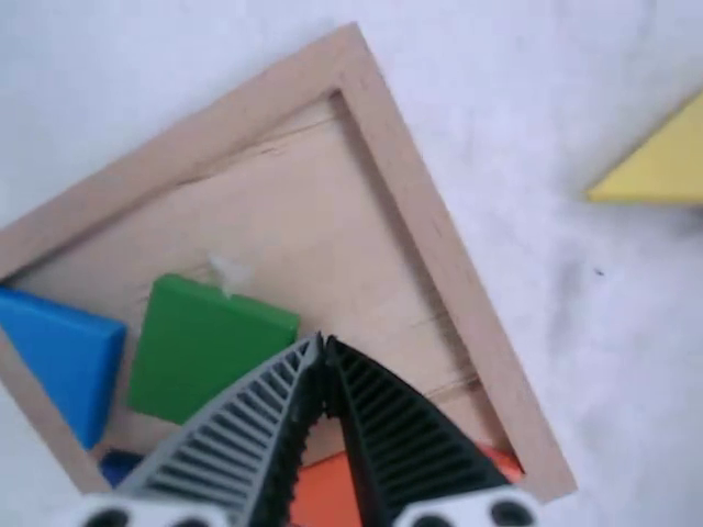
In the depth comparison of point (519, 20) and point (687, 484), the closer one is point (519, 20).
The estimated depth of point (165, 197) from the camera is 11.9 centimeters.
The range from the camera to point (512, 344) is 12.2 centimeters.
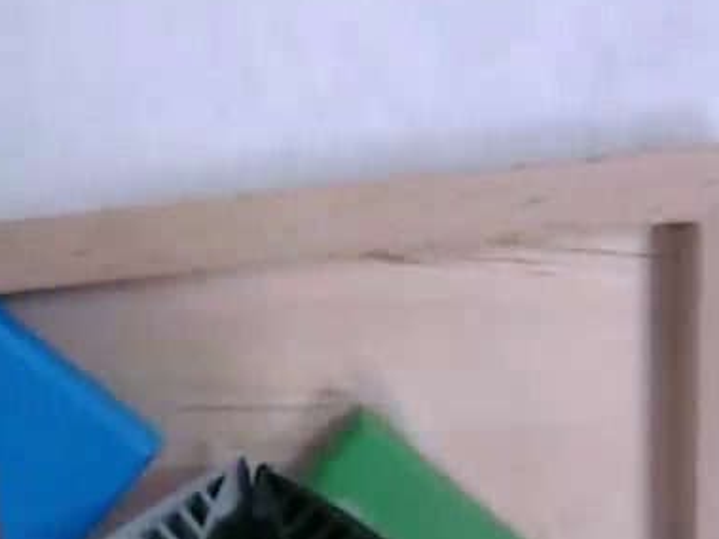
The estimated depth of point (543, 329) from the camera is 12.3 centimeters.
The range from the camera to point (602, 414) is 12.5 centimeters.
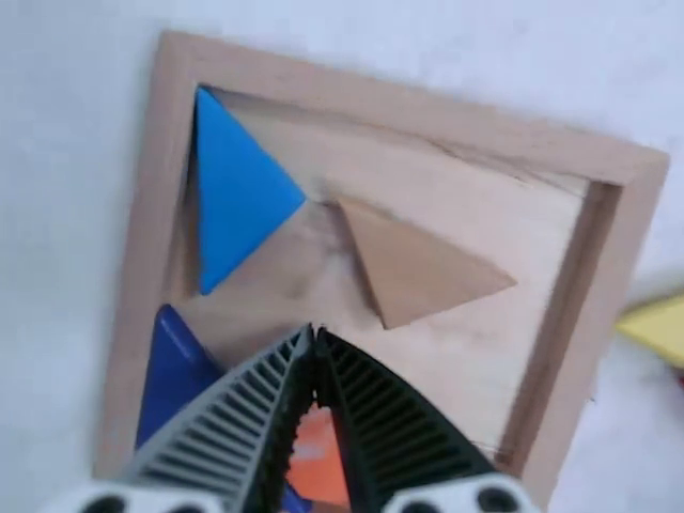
The estimated depth of point (267, 289) from the camera is 12.1 centimeters.
The range from the camera to point (173, 65) is 10.5 centimeters.
